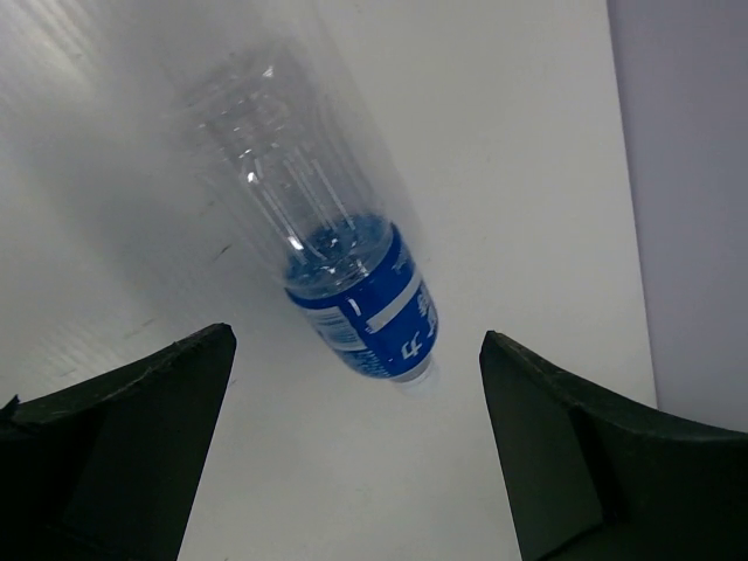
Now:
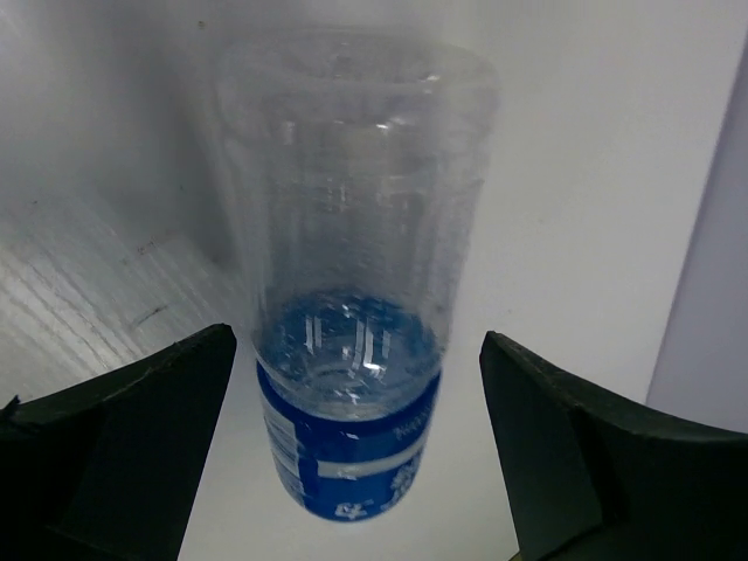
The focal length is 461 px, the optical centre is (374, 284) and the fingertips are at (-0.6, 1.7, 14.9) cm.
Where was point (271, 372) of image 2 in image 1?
[300, 287]
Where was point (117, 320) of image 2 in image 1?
[199, 259]
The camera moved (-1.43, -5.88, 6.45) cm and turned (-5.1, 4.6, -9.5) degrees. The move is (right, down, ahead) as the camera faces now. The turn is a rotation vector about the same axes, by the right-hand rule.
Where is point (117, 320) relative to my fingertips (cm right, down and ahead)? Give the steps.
Match in image 1: (199, 259)
Lens distortion: small
Corrected for the turn = (199, 259) rotated by (5.1, -4.6, 9.5) degrees = (163, 183)
Shift in y = 183 - 320 = -137 px
Pixels from centre = 183 - 284 = -101 px
Depth = (focal length × move down - pixels from centre × move ahead) / shift = (461 × (-5.88) - (-101) × 6.45) / (-137) = (-2710.68 - (-651.45)) / (-137) = -2059.23 / (-137) = 15.0 cm
Right of the camera = (x - centre x) × depth / focal length = (117 - 374) × 15.0 / 461 = -8.4 cm
Down from the camera = (y - centre y) × depth / focal length = (320 - 284) × 15.0 / 461 = 1.2 cm
From the fingertips = (right, down, depth) - fingertips = (-8.4, 1.2, 15.0) - (-0.6, 1.7, 14.9) = (-7.8, -0.5, 0.1) cm
Would closing now pinch that exact spot? no
